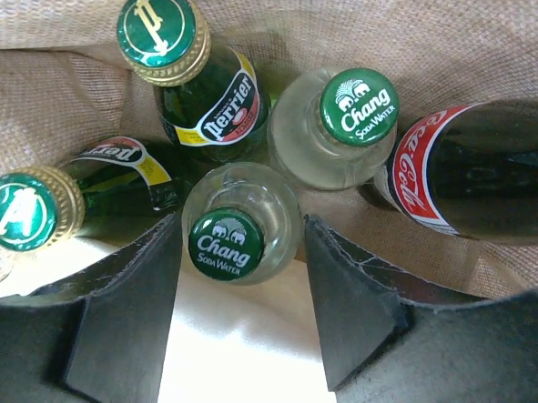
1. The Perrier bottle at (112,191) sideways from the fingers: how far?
left by 56 mm
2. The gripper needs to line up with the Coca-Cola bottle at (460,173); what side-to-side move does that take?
right by 79 mm
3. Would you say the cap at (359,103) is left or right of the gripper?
right
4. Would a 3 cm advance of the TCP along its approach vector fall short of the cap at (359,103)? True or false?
false
